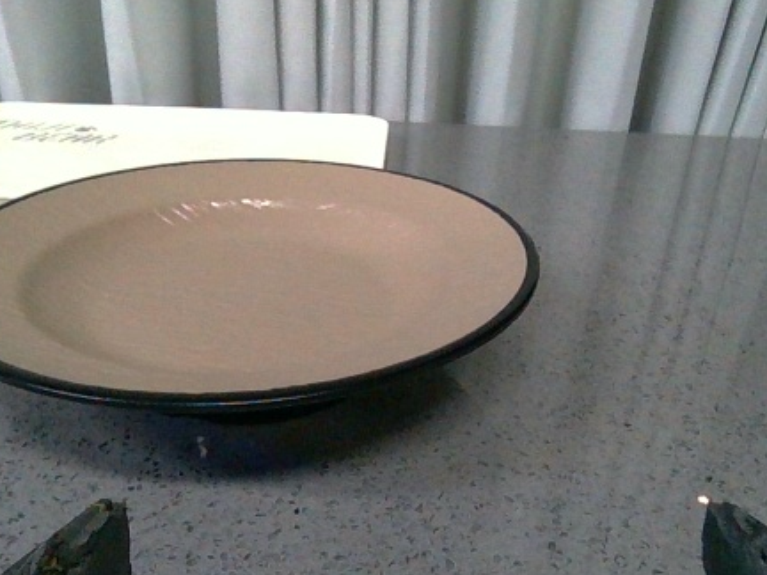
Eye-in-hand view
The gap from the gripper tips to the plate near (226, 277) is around 23.3 cm.
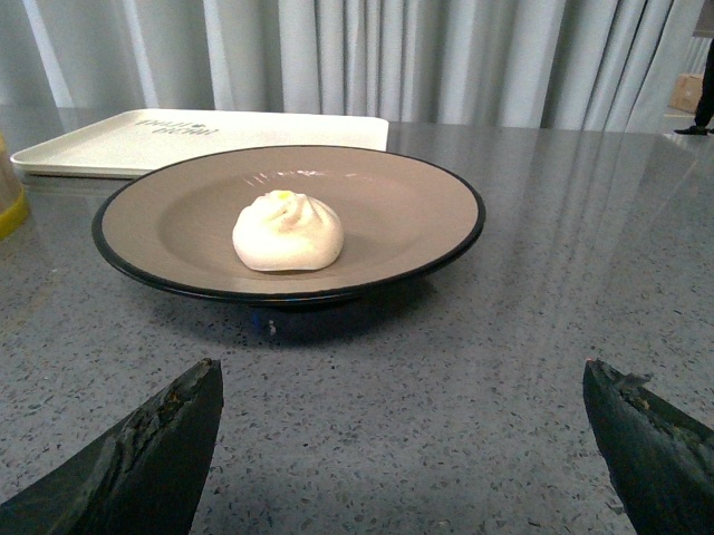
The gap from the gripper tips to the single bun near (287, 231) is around 13.7 cm.
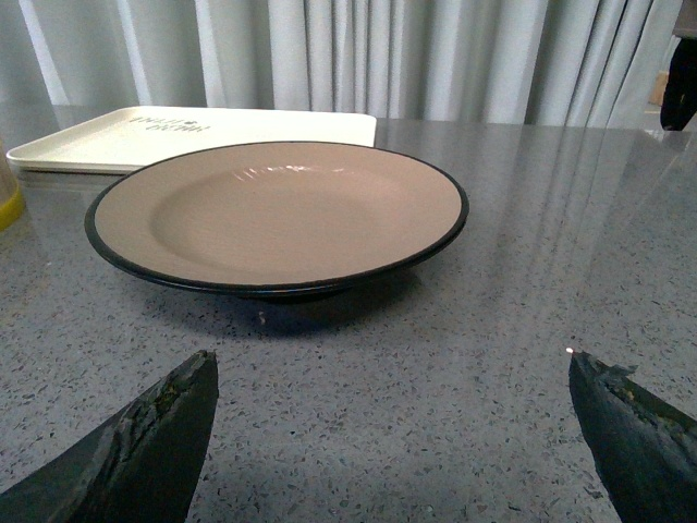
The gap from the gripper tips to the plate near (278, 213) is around 23.4 cm.
